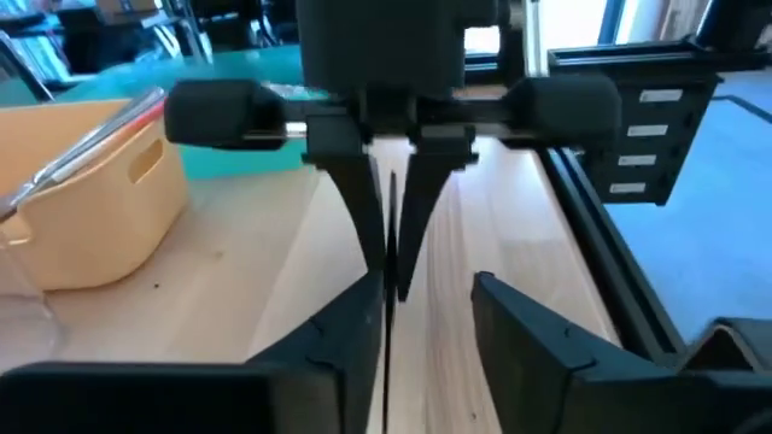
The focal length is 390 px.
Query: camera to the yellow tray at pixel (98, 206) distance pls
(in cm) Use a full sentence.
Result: Relative to the camera, the yellow tray at pixel (98, 206) sits at a depth of 22.4 cm.
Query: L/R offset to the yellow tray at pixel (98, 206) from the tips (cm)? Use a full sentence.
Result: Measured left/right from the fingertips, the yellow tray at pixel (98, 206) sits 18.0 cm left.
